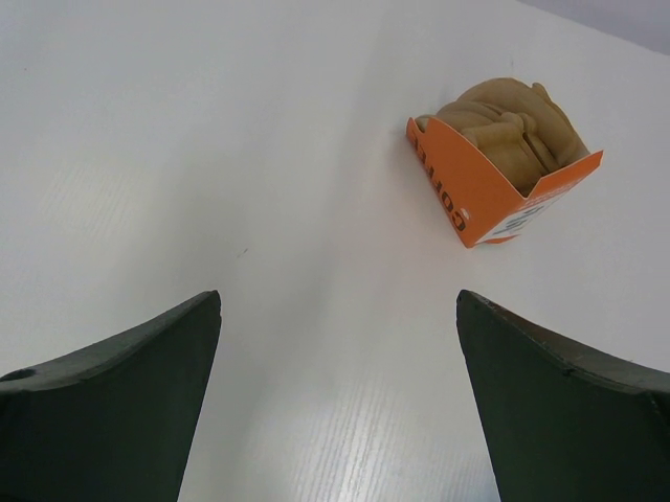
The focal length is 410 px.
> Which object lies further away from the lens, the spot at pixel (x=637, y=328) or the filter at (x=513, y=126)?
the spot at pixel (x=637, y=328)
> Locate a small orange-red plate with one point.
can't see any small orange-red plate
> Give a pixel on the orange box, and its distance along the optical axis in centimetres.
(x=466, y=199), 30.9 centimetres
